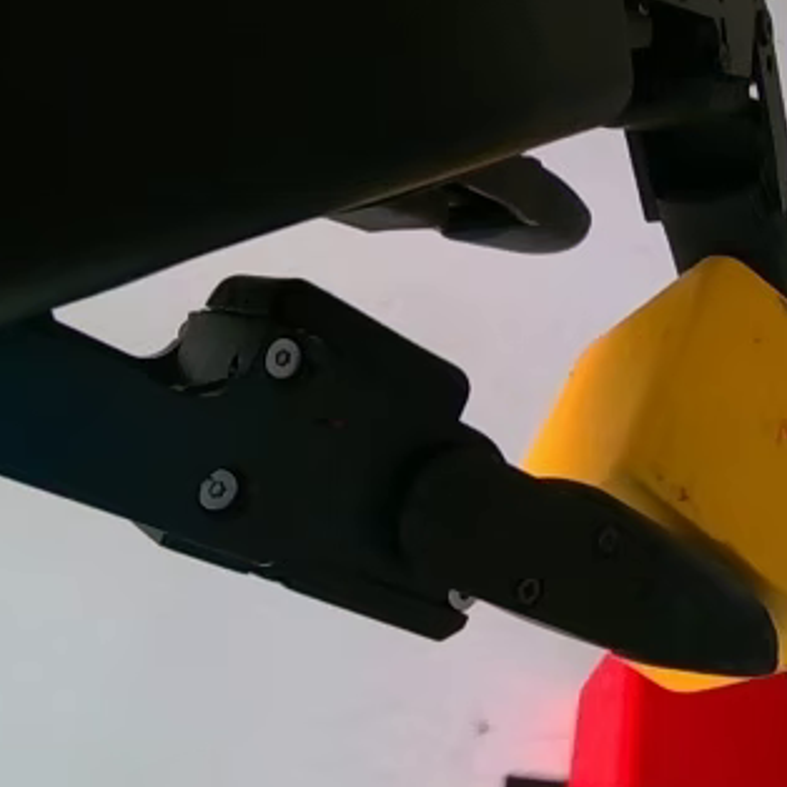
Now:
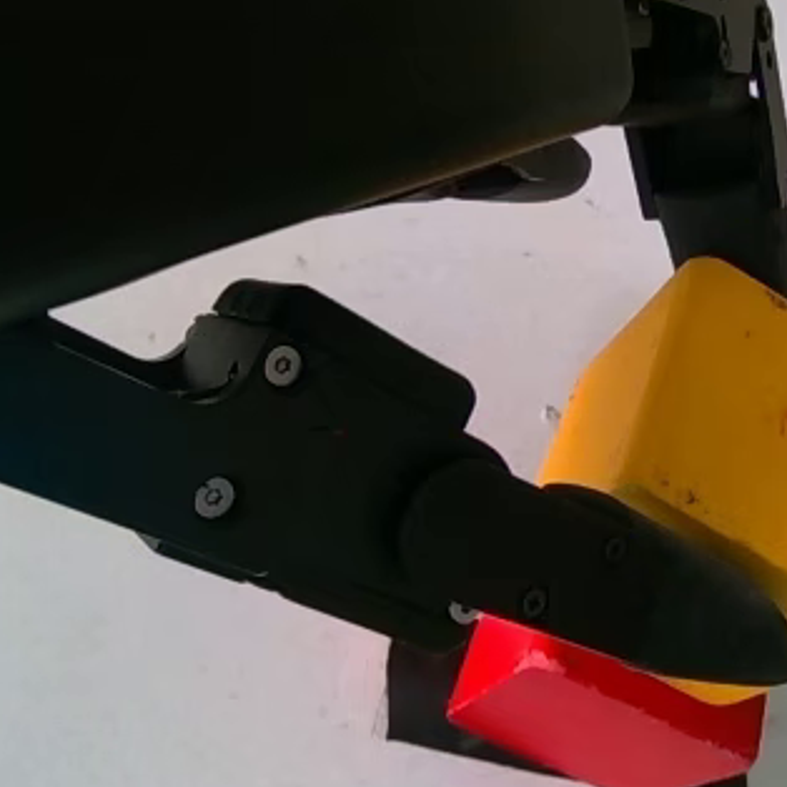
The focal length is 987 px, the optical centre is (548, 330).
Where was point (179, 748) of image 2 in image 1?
out of view
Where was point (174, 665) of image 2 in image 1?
out of view
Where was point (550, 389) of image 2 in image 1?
hidden
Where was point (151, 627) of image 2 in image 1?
out of view
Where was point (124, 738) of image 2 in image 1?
out of view
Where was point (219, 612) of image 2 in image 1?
out of view
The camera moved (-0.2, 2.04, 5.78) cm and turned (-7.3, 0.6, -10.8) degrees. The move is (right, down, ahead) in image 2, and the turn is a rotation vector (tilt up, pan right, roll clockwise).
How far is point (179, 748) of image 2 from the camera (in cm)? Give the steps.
Same point in image 1: out of view, so can't triangulate
Depth by eye ≈ 17.3 cm
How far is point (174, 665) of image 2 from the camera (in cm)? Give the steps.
Same point in image 1: out of view, so can't triangulate
Depth by eye ≈ 17.8 cm
